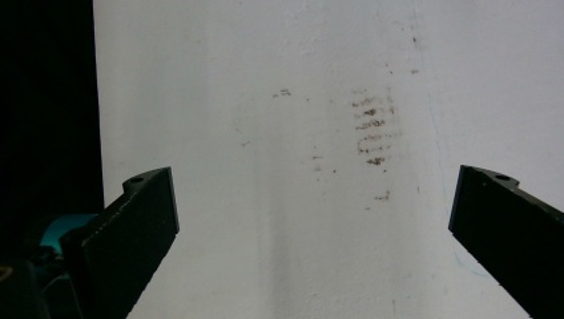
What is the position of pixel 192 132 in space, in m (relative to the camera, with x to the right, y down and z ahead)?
(-0.078, -0.023, 0.253)

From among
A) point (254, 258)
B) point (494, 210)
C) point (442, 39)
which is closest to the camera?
point (494, 210)

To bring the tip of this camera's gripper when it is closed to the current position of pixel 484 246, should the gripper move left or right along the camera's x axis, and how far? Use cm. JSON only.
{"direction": "right", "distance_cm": 5.0}

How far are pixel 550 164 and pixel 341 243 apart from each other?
0.221 meters

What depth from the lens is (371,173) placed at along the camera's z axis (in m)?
0.263

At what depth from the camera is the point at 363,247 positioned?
25.6 cm

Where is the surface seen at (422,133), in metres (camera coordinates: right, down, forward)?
(0.132, -0.024, 0.271)

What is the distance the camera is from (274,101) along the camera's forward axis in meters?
0.261

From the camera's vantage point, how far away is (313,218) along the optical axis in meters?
0.255

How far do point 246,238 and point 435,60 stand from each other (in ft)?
0.803

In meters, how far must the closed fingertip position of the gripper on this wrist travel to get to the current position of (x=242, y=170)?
0.148

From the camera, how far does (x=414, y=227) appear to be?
0.262 metres

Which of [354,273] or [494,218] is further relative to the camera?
[354,273]

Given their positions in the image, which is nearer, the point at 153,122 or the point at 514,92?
the point at 153,122

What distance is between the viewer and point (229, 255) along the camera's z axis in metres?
0.246

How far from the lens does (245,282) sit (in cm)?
24.5

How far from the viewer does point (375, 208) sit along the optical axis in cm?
26.1

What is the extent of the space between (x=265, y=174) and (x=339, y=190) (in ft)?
0.223

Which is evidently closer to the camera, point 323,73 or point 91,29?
point 323,73

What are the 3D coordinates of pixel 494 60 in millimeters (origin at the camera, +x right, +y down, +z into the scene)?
(210, -97, 283)

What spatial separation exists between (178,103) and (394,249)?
9.13 inches

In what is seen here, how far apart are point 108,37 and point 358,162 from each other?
0.250 metres

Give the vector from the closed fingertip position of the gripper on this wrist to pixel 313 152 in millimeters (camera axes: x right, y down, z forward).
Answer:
(20, -13, 148)

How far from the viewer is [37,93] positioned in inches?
11.87

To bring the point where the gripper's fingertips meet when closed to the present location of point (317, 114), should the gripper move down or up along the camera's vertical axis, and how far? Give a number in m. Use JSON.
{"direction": "up", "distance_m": 0.047}

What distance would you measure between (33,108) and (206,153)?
0.667ft

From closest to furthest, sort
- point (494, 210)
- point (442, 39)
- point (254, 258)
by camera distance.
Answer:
1. point (494, 210)
2. point (254, 258)
3. point (442, 39)
